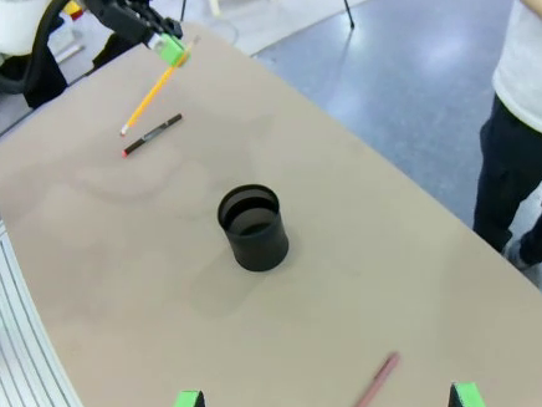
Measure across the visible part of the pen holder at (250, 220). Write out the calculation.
True size ≈ 12.0 cm
Opposite edges: (240, 186), (268, 269)
Size in pixels = sqrt((268 - 240)^2 + (269 - 186)^2) = 88 px
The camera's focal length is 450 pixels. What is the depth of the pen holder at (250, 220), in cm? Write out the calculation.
Distance = focal length * true size / size in pixels = 450 * 12.0 / 88 = 61.4 cm
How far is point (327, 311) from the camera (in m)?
0.606
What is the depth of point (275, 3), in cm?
259.8
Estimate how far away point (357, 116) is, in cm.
206.3
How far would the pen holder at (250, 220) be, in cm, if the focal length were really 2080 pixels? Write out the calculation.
Distance = focal length * true size / size in pixels = 2080 * 12.0 / 88 = 283.6 cm
